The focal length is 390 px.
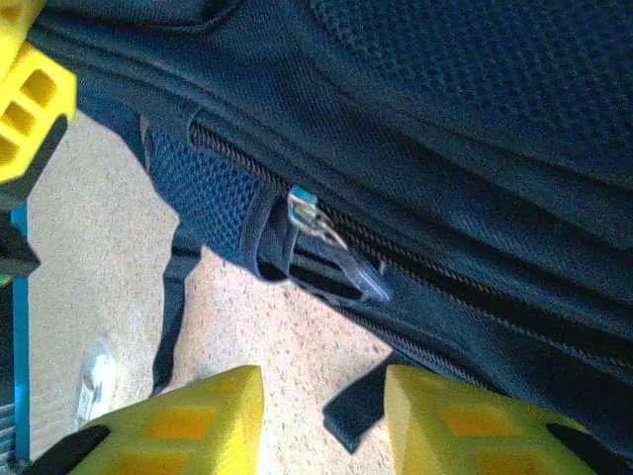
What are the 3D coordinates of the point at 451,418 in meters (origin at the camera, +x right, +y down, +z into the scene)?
(0.024, 0.032, 0.069)

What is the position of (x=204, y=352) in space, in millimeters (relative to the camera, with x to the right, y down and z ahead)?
(-93, 91, 315)

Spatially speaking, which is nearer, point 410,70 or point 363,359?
point 410,70

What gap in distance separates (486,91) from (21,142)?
13.6cm

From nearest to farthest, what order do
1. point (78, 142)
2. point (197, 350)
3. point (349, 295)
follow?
point (349, 295) → point (197, 350) → point (78, 142)

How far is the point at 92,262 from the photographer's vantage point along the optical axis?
1.378 feet

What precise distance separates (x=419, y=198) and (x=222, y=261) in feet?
0.789

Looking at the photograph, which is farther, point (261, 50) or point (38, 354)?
point (38, 354)

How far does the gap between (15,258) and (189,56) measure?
0.105 metres

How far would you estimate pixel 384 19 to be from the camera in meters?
0.072

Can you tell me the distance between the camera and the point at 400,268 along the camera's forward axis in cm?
9.4

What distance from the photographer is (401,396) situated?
76 mm

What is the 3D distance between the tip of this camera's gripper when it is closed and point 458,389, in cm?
3.2

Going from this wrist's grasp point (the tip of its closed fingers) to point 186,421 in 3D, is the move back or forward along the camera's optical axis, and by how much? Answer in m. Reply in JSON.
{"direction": "back", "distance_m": 0.022}

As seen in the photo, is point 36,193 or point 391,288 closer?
point 391,288

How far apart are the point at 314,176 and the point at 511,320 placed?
0.182 feet

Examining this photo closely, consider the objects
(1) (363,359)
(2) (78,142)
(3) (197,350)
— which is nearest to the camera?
(1) (363,359)

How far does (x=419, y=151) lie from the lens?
79 mm

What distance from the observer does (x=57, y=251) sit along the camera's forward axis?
0.470m

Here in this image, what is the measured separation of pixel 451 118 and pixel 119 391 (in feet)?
1.423

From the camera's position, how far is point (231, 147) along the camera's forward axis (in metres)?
0.099

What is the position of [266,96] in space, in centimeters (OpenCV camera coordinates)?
(-1.2, -3.3, 8.8)

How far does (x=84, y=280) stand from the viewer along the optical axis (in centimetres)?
43.1

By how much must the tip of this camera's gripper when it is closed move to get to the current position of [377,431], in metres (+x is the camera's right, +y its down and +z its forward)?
(0.034, 0.078, 0.134)

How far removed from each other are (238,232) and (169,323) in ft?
0.776

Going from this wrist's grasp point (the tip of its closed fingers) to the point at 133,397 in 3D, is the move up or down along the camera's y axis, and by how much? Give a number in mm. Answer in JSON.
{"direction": "down", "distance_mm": 119}

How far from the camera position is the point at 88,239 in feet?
1.389
